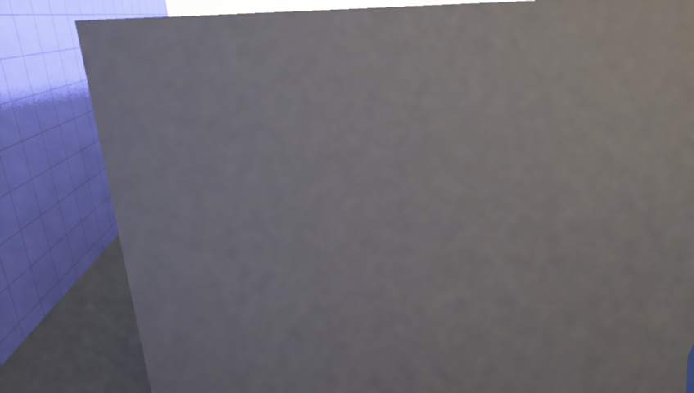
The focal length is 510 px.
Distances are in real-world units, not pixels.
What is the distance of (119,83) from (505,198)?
18.3 centimetres

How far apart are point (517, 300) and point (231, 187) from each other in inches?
5.74

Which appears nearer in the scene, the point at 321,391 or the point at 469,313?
the point at 469,313

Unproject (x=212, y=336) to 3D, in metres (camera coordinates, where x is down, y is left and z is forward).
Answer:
(0.076, 0.073, 0.279)

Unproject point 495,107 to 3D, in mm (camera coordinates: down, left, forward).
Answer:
(-37, -62, 214)

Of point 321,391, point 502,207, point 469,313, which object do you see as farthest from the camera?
point 321,391

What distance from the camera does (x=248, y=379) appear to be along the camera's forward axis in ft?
0.933

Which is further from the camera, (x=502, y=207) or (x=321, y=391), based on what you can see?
(x=321, y=391)

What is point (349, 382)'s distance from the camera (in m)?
0.274

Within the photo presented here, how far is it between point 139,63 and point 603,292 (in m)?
0.235

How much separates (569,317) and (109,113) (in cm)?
23.7

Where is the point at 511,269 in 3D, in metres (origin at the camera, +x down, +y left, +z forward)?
(0.034, -0.076, 0.237)

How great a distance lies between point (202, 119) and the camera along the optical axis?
23.7cm

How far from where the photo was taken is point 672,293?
0.228m

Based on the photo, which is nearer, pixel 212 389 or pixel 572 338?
pixel 572 338

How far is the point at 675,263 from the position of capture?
0.733 feet

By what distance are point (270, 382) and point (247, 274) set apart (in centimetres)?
6.7

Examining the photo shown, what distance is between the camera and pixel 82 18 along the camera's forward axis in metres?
0.506

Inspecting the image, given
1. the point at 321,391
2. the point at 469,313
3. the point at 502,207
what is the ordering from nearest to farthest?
the point at 502,207
the point at 469,313
the point at 321,391

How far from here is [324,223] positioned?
24.5 cm

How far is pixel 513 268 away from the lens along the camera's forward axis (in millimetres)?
237

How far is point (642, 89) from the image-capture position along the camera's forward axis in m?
0.202

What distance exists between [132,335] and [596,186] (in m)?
0.329
